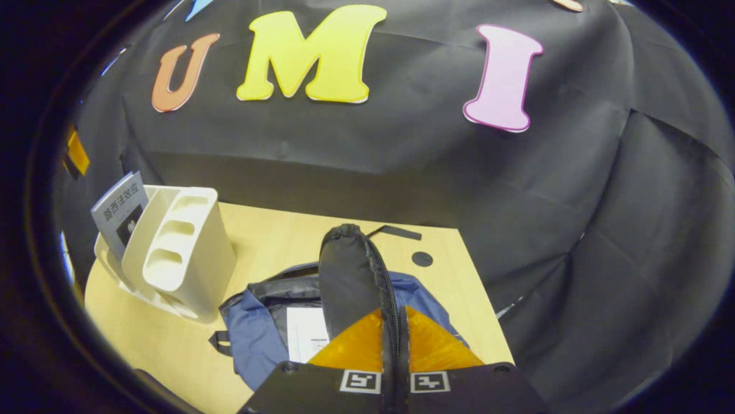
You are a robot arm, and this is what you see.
The camera sees the schoolbag at pixel column 253, row 334 at a depth of 12.2in.
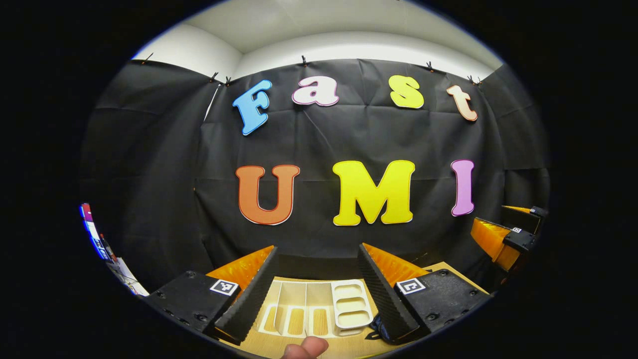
The camera sees pixel column 363, row 185 at a depth of 22.3in.
